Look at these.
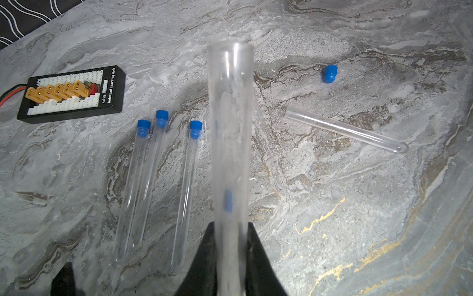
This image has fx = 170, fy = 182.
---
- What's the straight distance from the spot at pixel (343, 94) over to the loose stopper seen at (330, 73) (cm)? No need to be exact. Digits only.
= 3
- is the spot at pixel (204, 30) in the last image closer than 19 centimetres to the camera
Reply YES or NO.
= NO
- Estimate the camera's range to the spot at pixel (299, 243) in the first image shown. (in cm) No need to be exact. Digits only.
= 18
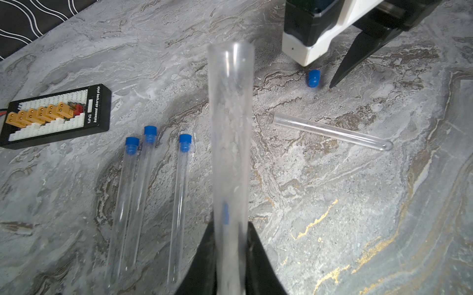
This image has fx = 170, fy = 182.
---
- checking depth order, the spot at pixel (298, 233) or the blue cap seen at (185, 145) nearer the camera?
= spot at pixel (298, 233)
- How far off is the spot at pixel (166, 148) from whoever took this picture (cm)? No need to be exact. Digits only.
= 23
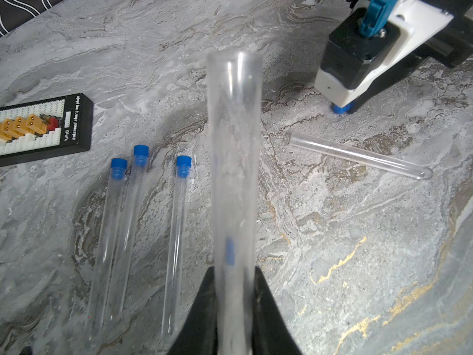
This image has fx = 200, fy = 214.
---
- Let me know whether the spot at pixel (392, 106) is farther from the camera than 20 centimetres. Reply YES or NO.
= YES
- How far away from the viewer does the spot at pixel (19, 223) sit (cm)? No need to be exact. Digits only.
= 22
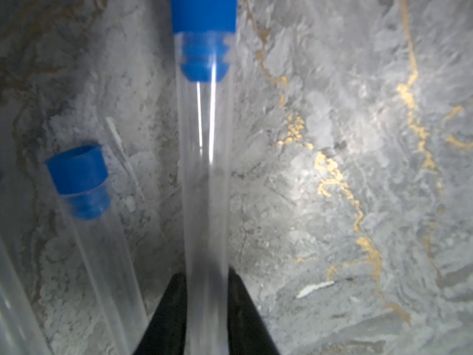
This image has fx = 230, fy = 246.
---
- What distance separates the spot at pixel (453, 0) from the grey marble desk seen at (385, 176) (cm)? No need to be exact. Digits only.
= 5
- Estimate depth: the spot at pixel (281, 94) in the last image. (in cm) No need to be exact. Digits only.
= 7
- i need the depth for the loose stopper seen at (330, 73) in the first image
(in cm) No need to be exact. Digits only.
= 24
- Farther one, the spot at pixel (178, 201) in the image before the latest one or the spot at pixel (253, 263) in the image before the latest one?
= spot at pixel (178, 201) in the image before the latest one
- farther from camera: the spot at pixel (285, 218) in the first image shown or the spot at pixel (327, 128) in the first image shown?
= spot at pixel (327, 128) in the first image shown
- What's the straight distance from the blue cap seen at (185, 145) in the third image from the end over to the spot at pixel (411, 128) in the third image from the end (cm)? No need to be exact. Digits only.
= 30
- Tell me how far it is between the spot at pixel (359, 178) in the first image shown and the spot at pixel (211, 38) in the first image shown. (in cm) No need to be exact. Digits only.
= 29
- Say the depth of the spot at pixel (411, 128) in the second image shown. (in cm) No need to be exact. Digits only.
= 22
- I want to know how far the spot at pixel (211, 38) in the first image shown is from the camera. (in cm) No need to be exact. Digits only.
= 28
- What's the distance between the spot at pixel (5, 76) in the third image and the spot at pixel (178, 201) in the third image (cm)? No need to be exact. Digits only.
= 32
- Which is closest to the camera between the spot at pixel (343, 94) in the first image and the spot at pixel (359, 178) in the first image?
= spot at pixel (359, 178) in the first image
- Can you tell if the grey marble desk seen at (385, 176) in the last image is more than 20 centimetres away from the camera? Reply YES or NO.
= NO
